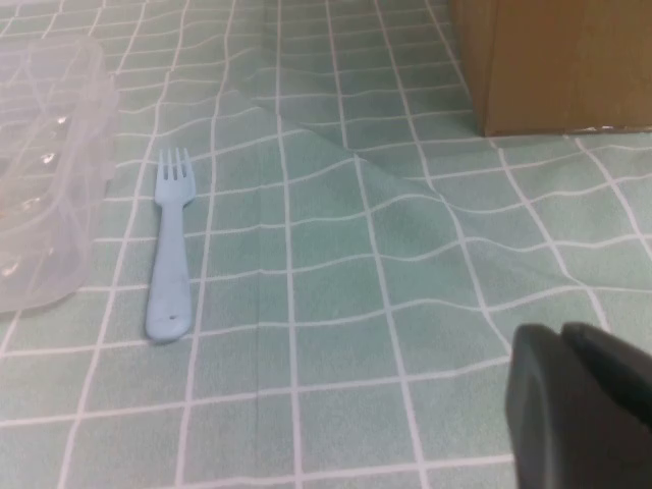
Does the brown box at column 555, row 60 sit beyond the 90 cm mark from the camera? No.
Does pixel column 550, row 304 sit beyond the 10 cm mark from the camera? Yes.
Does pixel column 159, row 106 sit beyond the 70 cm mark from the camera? No.
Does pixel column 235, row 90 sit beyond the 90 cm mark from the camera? No.
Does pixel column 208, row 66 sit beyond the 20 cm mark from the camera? Yes.
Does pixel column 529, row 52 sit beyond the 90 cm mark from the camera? No.
